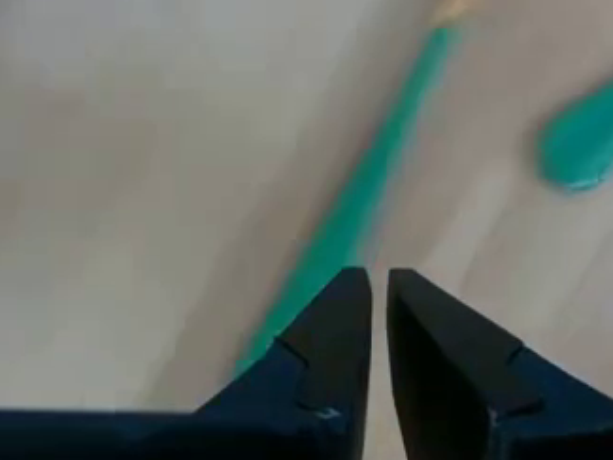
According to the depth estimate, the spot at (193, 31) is 5.5 inches from the camera.
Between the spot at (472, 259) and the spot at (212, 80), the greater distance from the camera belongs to the spot at (472, 259).
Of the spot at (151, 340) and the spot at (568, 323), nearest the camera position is the spot at (151, 340).
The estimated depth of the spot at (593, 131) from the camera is 6.6 inches.
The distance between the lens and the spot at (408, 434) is 3.5 inches.
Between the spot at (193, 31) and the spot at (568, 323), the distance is 5.2 inches.
